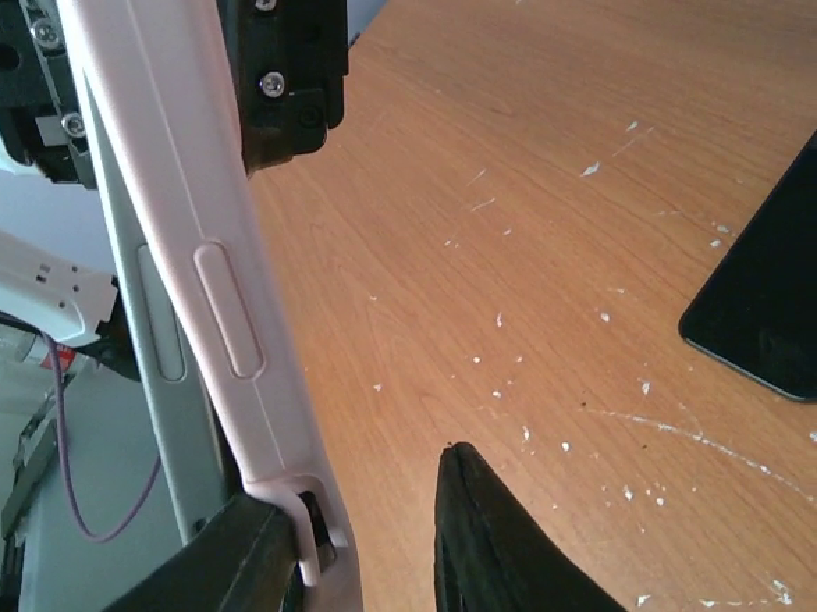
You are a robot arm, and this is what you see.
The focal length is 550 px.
Relative to the hand, does the black phone fall on the left or right? The black phone? right.
Tell me whether the jaws would still fall short of the black phone once pushed 0.2 meters along their axis. no
